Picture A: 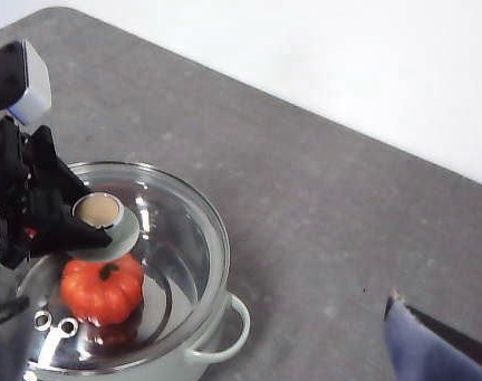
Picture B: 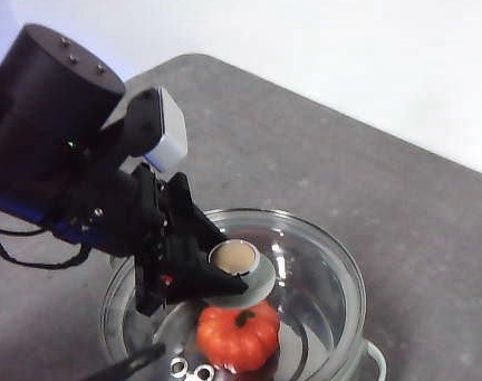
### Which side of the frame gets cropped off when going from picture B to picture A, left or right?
left

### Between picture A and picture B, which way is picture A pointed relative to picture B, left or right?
right

